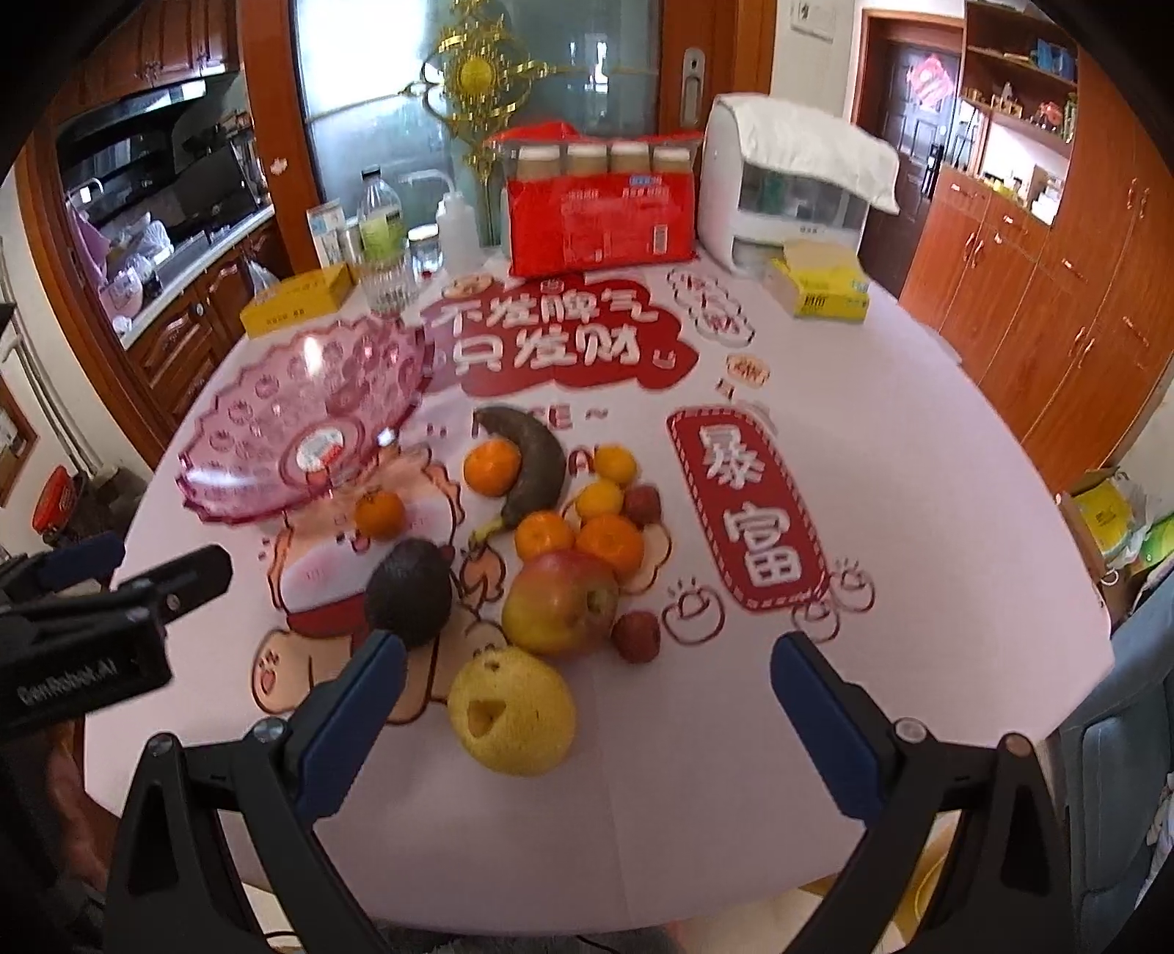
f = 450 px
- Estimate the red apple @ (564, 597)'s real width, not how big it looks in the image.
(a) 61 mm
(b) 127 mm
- a
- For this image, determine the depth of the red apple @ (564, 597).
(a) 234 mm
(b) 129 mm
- a
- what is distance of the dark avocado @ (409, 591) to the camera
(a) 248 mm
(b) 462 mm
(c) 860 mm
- a
